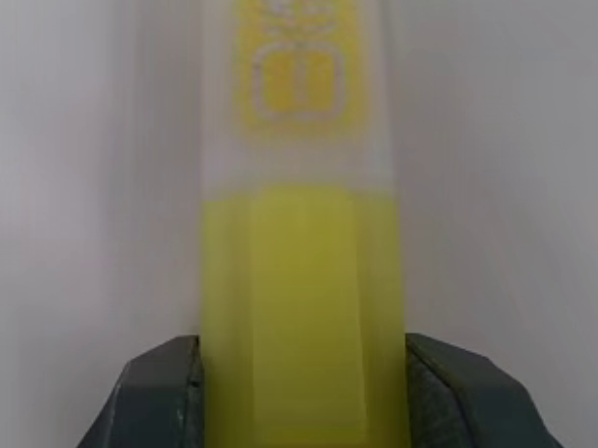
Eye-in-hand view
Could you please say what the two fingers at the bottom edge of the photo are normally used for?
Gripping and holding objects
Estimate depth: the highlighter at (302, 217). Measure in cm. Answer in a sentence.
It's about 8.9 cm away.
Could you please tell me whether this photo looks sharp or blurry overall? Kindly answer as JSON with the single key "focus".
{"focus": "blurry"}
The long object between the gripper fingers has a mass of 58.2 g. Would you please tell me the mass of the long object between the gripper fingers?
The long object between the gripper fingers has a mass of 58.2 g.
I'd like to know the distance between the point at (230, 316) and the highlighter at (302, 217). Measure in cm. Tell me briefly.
Around 1.4 cm.
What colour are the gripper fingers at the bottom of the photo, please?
The gripper fingers are dark grey or black.
